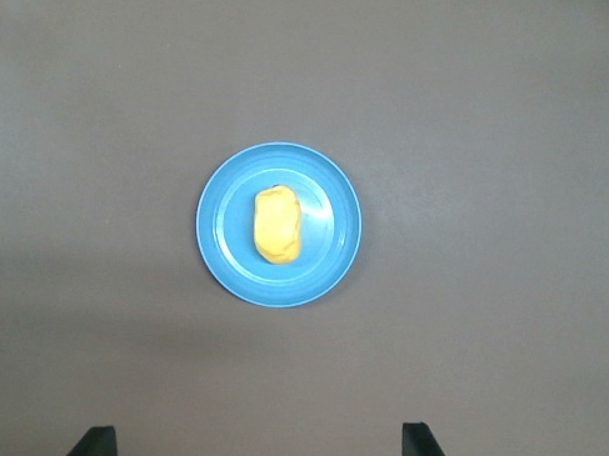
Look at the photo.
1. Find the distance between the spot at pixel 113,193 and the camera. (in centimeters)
59.0
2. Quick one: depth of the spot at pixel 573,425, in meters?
0.626
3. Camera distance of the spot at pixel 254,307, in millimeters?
600
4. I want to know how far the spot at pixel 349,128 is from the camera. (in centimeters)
60.9
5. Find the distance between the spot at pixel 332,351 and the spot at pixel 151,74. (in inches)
16.1
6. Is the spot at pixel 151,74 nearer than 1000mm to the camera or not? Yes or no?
Yes
